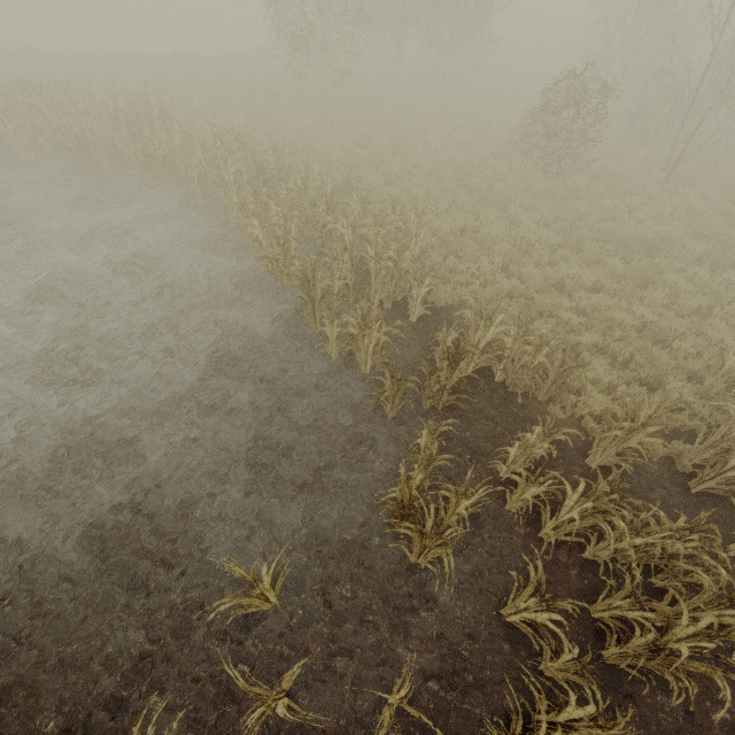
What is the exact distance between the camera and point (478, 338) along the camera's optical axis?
268 inches

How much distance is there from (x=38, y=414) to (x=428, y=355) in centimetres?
746

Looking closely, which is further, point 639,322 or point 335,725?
point 639,322

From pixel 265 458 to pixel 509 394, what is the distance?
479 centimetres

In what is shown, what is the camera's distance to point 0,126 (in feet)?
41.0

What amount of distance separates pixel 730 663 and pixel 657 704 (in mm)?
1630

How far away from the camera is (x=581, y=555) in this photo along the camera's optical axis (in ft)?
17.9

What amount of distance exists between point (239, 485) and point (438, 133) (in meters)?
16.0

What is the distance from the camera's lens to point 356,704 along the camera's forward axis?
14.1ft

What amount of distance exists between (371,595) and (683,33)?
29766mm

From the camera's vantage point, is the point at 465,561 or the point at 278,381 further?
the point at 278,381

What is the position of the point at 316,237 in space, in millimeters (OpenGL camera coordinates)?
(-1429, 3644, -10273)

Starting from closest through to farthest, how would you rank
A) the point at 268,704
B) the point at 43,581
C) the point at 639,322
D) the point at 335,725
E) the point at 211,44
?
1. the point at 268,704
2. the point at 335,725
3. the point at 43,581
4. the point at 639,322
5. the point at 211,44

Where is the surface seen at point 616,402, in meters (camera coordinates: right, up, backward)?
(4.53, -0.64, -6.70)

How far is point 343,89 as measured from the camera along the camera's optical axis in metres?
18.8

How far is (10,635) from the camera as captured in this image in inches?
180

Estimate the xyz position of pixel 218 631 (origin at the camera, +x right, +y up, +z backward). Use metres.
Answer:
(-1.90, -3.38, -4.71)

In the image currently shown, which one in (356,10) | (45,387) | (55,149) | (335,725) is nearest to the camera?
(335,725)

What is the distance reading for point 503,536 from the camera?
5.59 meters

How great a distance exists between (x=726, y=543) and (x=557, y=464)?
257 cm

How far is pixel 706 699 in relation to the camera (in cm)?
448

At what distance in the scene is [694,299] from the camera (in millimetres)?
8648

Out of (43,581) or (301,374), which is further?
(301,374)
